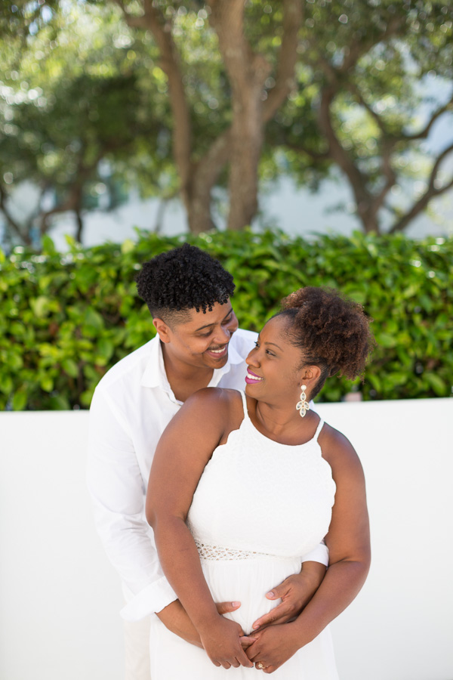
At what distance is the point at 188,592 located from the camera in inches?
64.7

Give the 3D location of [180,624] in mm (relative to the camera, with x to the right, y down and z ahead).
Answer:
(-129, 788, 1715)

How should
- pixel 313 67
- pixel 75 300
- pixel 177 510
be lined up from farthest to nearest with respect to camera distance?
pixel 313 67 > pixel 75 300 > pixel 177 510

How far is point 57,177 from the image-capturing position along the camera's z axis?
48.3 ft

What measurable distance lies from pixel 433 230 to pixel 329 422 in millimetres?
18843

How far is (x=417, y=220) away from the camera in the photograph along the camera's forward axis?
2011cm

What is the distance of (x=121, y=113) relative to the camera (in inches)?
468

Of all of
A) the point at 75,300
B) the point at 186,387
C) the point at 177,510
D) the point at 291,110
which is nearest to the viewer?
the point at 177,510

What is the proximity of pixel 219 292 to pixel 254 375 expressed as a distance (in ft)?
1.11

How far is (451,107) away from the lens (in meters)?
10.5

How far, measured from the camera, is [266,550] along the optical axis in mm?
1757

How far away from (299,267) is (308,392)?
6.16ft

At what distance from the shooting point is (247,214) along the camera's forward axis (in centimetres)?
734

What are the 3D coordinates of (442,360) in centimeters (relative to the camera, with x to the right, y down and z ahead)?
(129, 12, 369)

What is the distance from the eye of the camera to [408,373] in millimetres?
3615

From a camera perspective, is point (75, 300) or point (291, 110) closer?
point (75, 300)

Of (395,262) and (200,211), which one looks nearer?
(395,262)

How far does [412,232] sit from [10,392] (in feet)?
62.5

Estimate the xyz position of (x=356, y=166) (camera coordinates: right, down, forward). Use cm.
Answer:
(279, -371, 1323)

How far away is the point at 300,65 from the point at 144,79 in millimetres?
2819

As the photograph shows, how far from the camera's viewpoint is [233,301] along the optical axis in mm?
3418

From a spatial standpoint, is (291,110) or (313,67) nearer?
(313,67)

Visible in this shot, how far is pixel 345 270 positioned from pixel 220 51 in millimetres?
4115
